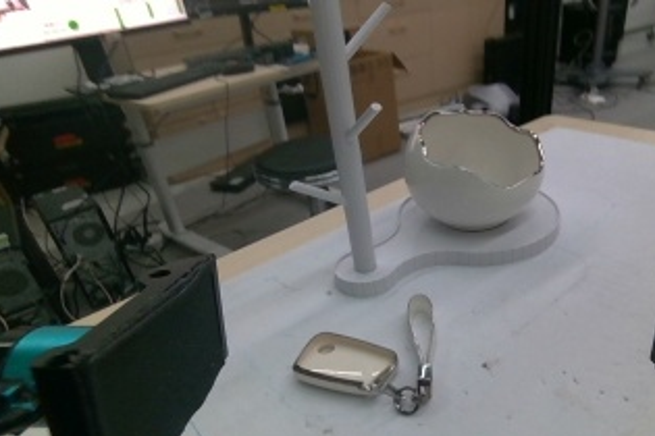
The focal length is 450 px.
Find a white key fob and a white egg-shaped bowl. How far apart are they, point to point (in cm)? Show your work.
White key fob: pixel (342, 364), depth ≈ 30.6 cm
White egg-shaped bowl: pixel (475, 156), depth ≈ 48.3 cm
Difference in the image plane ≈ 21.5 cm
Depth difference = 48.3 - 30.6 = 17.7 cm
Straight-line distance = √(difference in the image plane² + depth difference²) = √(21.5² + 17.7²) = 27.8 cm
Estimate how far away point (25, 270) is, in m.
1.244
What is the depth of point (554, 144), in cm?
67.5
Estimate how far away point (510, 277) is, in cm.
40.0
